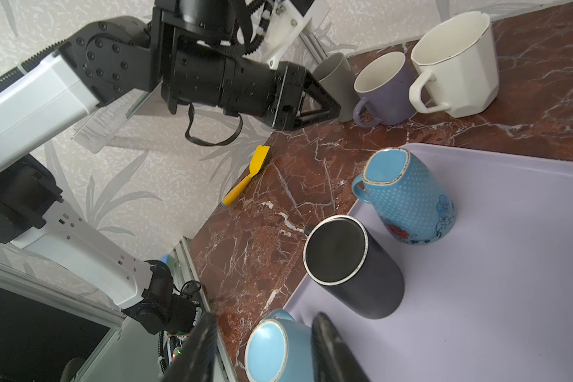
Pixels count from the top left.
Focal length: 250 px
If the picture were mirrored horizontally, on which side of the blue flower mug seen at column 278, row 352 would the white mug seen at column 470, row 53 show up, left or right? left
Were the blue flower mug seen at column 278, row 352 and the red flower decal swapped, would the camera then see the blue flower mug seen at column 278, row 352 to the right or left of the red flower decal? right
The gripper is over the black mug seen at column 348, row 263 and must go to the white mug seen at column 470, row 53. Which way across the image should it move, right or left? right
